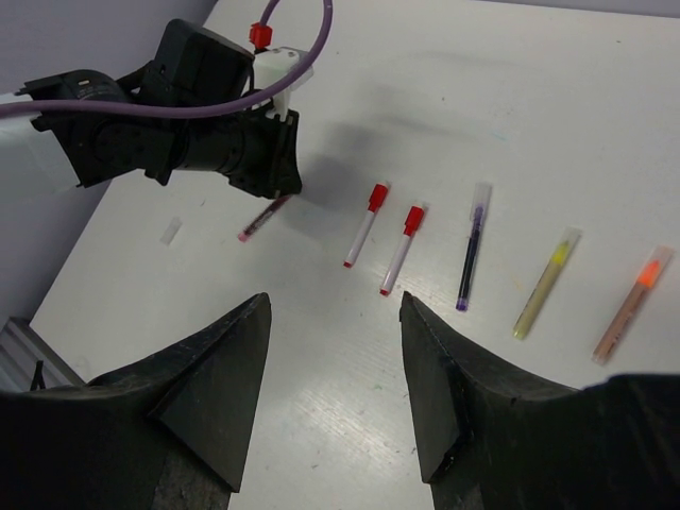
Input: Tell me how much farther the gripper must advance to line up with the olive-yellow pen at (565,247).
A) 15 in
B) 7 in
Output: B)
Input: Operator check: the orange pen at (655,266) left or right of TCP?
A) left
B) right
Output: B)
Input: Which way is the olive-yellow pen at (565,247), left or right of the gripper jaws?
A) right
B) left
Output: A)
Input: Suppose you drive the end effector forward by 10 in. Would you still come up short of the orange pen at (655,266)?
A) Yes
B) No
Output: B)
